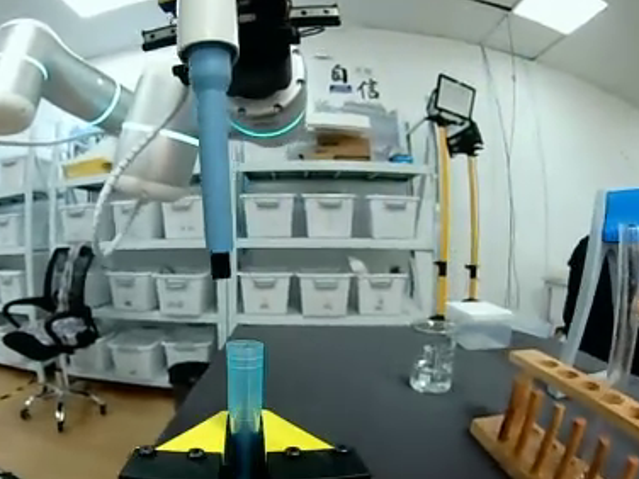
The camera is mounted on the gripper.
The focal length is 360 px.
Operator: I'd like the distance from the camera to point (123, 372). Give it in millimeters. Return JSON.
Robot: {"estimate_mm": 1805}
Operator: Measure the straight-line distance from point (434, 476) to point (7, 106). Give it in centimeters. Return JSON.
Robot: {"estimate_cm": 65.0}
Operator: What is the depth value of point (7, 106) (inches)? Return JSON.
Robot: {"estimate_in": 12.8}
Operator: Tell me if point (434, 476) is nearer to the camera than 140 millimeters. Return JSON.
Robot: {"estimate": false}
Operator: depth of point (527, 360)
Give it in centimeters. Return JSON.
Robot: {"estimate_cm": 28.1}
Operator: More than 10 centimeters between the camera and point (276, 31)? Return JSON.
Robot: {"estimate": true}
